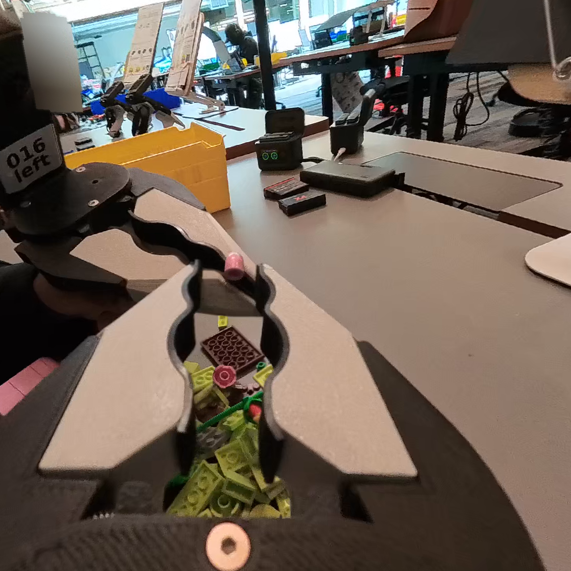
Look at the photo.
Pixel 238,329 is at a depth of 0.300 m.
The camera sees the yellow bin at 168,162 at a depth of 0.461 m.
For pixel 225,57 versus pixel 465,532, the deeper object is pixel 225,57.
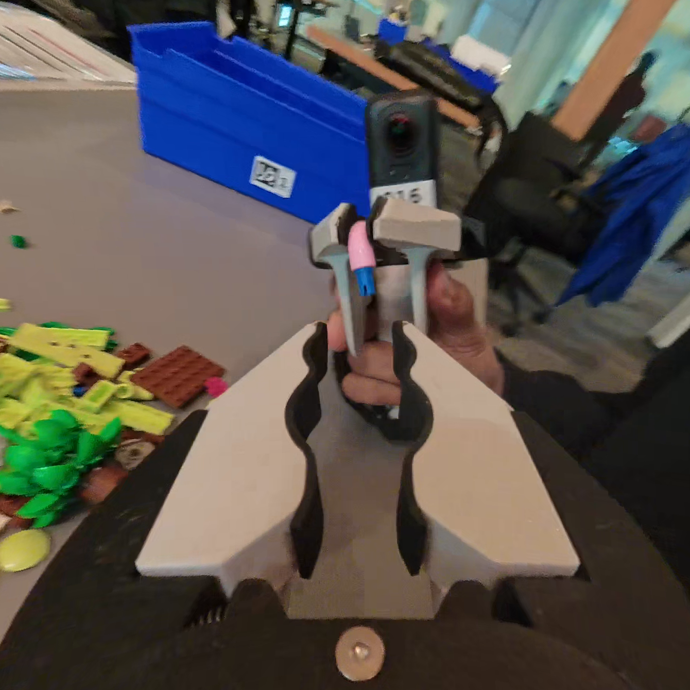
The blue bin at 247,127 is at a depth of 0.424 m.
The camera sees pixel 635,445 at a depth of 0.253 m.
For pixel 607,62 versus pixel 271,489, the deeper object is pixel 607,62.
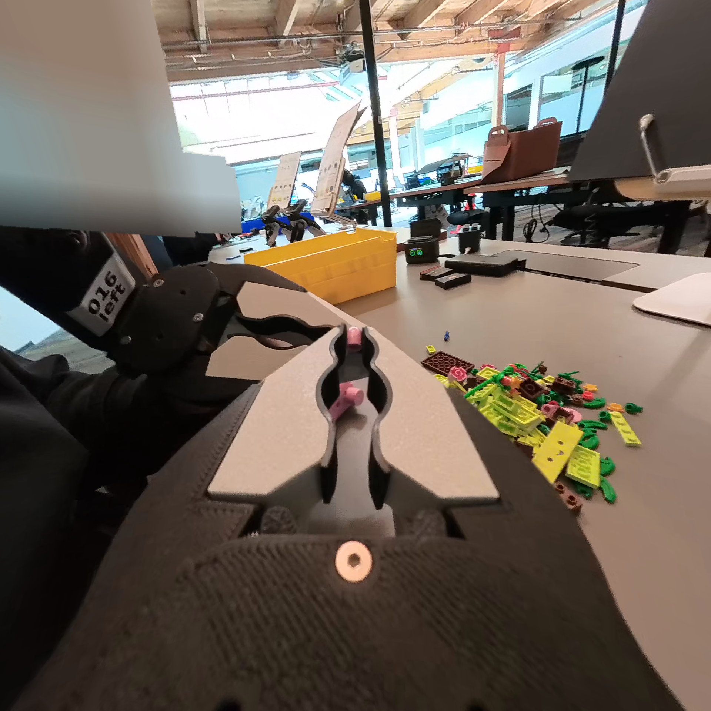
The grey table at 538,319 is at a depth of 0.384 m.
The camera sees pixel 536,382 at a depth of 0.247 m.
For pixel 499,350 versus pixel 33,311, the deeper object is pixel 33,311.
